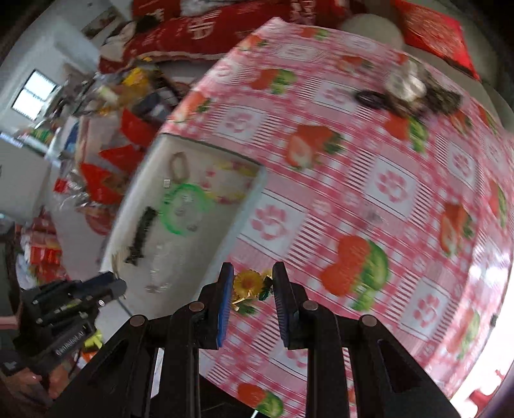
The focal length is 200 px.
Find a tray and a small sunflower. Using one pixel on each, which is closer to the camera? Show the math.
Tray: at (195, 267), depth ≈ 26.2 cm
Small sunflower: at (249, 280), depth ≈ 12.5 cm
Compare the depths: 12.5 < 26.2
Closer to the camera: small sunflower
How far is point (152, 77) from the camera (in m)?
0.49
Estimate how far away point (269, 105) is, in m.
0.30
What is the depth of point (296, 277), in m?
0.23
